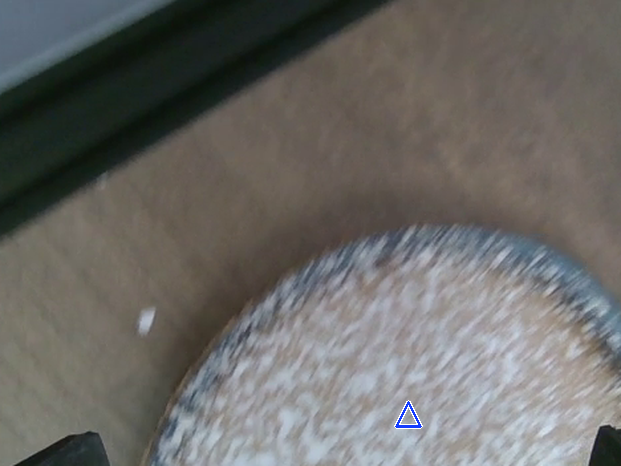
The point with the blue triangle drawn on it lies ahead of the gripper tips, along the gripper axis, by 4.2 inches.
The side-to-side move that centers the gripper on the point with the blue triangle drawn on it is 1.0 inches right.
